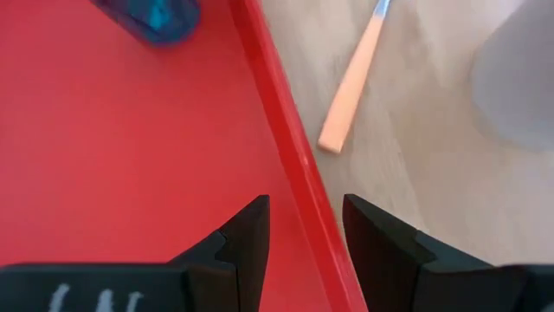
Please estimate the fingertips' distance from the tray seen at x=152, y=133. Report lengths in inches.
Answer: 6.1 inches.
